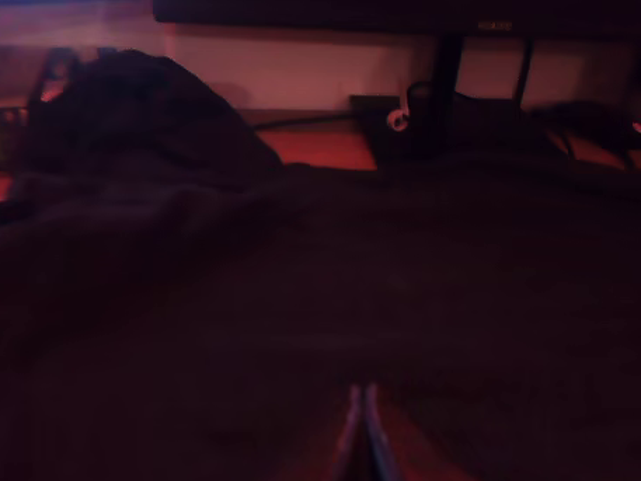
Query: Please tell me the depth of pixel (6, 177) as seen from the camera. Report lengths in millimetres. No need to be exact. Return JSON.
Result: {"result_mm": 469}
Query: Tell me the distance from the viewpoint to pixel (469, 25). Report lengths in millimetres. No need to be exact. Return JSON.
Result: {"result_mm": 533}
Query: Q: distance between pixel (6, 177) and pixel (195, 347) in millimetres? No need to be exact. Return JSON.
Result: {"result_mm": 242}
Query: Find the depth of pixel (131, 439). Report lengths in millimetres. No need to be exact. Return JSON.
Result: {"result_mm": 269}
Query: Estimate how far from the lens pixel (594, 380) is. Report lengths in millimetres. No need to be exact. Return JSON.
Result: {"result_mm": 325}
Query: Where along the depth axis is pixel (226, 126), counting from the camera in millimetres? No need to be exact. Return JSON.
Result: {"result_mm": 481}
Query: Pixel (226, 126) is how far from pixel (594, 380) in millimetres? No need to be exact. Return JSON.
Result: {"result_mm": 307}
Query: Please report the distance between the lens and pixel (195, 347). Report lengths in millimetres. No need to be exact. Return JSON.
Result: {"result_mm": 321}
